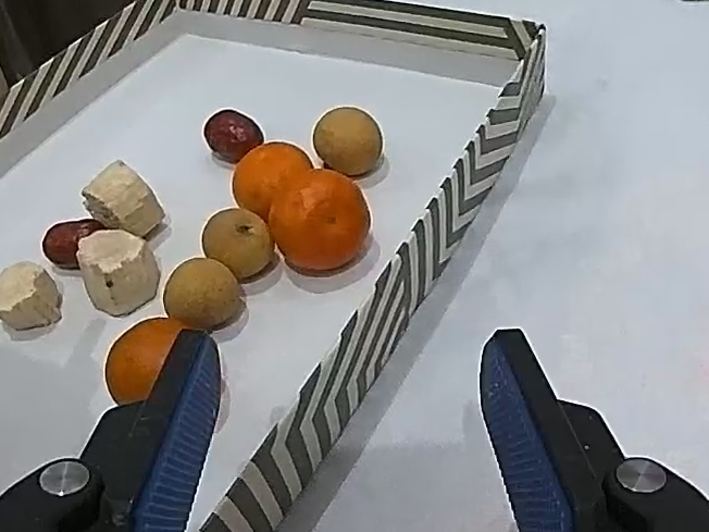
The camera sees the tray at a depth of 12 inches.
The distance from the tray located at (451, 86) to the orange located at (319, 223) is 5 inches.
